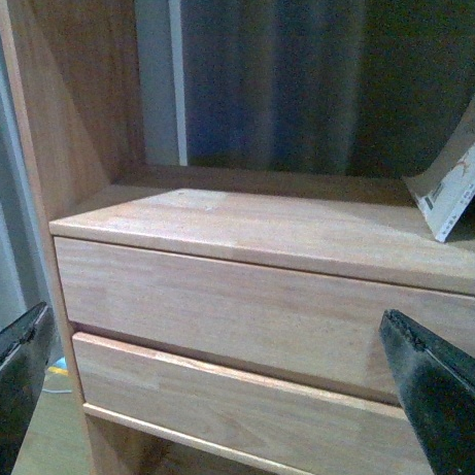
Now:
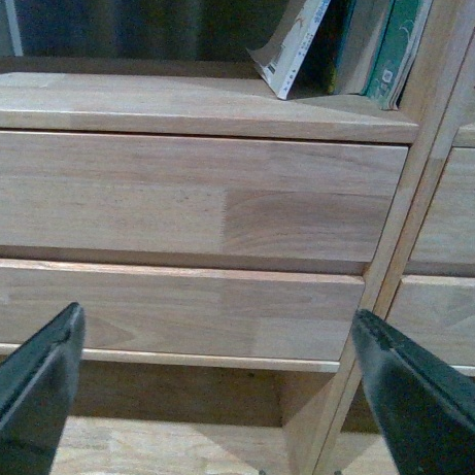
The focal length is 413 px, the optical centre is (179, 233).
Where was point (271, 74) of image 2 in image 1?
[428, 209]
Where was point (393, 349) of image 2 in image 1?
on the gripper
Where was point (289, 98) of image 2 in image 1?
[448, 241]
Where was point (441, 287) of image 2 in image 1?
out of view
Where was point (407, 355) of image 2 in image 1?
on the gripper
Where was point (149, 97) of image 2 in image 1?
[303, 230]
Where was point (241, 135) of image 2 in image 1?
[393, 282]
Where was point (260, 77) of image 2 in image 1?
[415, 206]
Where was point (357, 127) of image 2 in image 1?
out of view
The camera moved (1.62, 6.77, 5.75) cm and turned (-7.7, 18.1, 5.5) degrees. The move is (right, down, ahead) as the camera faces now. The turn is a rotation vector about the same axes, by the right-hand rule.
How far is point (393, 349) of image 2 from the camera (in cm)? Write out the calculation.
In image 1: it moves with the camera, so can't triangulate
Depth by eye ≈ 8.4 cm
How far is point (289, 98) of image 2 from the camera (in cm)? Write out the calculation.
In image 1: (448, 241)
Lens distortion: small
Without the rotation = (448, 241) rotated by (7.7, -18.1, -5.5) degrees = (288, 171)
Parallax in y = 171 - 98 = 73 px
Pixels from centre = 171 - 233 = -62 px
Depth = (focal length * move down - pixels from centre * move ahead) / parallax = (413 * 6.77 - (-62) * 5.75) / 73 = (2796.01 - (-356.5)) / 73 = 3152.51 / 73 = 43.2 cm
